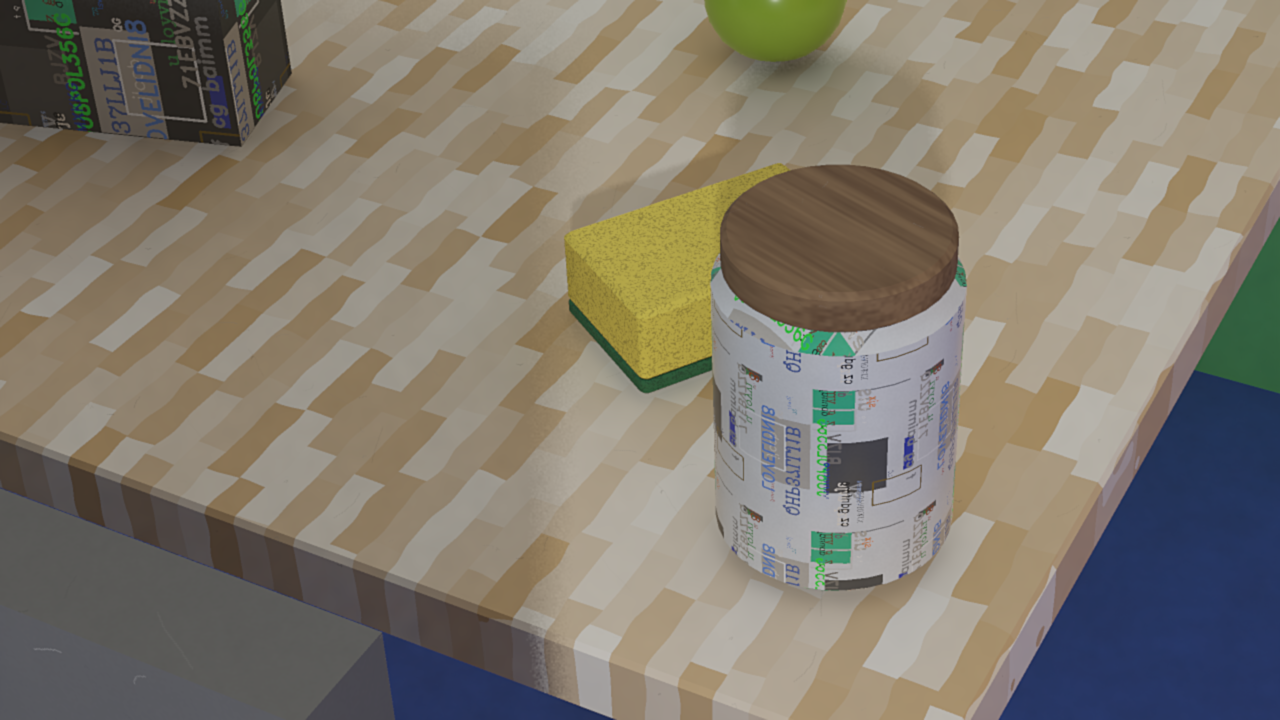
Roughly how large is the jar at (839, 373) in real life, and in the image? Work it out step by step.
Physical span ≈ 13.8 cm
Opposite edges: (839, 164), (839, 590)
Span in the image = 590 − 164 = 426 px
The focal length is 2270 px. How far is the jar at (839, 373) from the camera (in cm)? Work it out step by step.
Depth = focal length × physical span / span in the image = 2270 × 13.8 / 426 = 73.5 cm
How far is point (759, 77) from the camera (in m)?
1.008
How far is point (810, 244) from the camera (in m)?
0.692
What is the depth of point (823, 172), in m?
0.723
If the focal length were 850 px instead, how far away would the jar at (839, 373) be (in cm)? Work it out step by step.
Depth = focal length × physical span / span in the image = 850 × 13.8 / 426 = 27.5 cm
